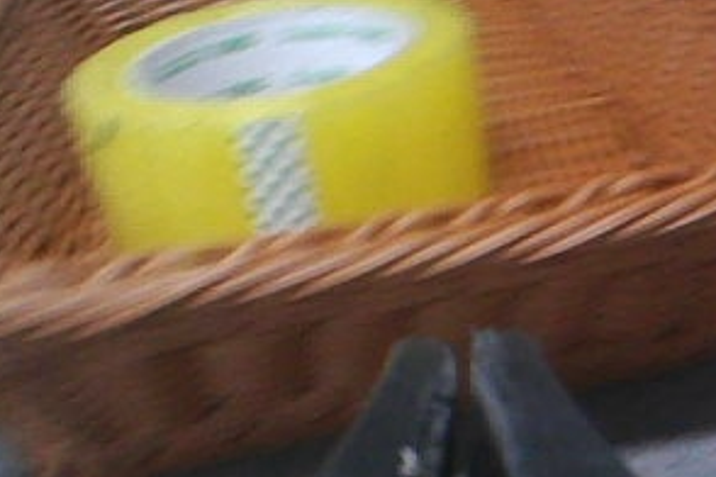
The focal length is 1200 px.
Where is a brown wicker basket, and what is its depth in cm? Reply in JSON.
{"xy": [697, 132], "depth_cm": 33.9}
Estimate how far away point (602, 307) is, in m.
0.252
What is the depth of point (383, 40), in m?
0.355
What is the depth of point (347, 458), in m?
0.086
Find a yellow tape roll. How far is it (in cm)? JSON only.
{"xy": [291, 113], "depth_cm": 28.9}
